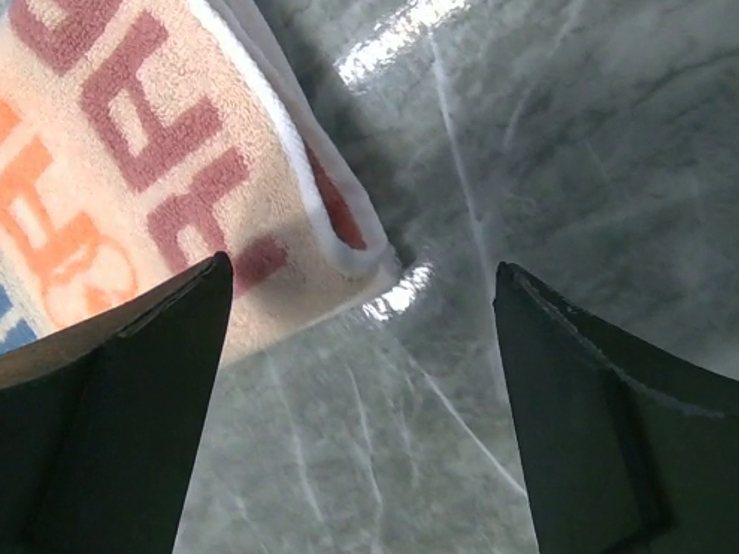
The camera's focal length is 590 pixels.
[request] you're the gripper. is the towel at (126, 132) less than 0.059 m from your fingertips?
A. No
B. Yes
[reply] A.
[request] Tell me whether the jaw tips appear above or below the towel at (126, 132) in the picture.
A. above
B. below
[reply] B.
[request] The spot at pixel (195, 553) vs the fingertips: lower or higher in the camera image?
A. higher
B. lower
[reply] B.
